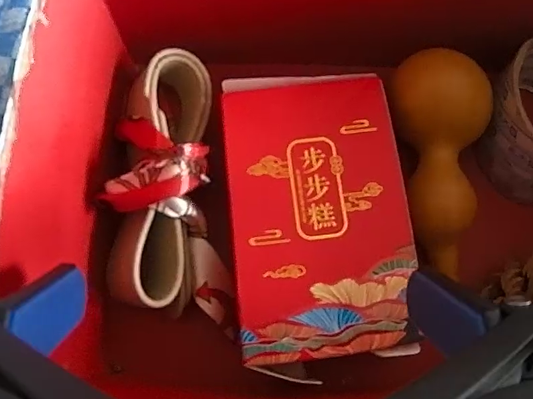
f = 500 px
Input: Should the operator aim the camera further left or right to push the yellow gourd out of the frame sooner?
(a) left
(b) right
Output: a
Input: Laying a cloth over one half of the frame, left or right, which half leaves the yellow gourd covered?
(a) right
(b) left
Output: a
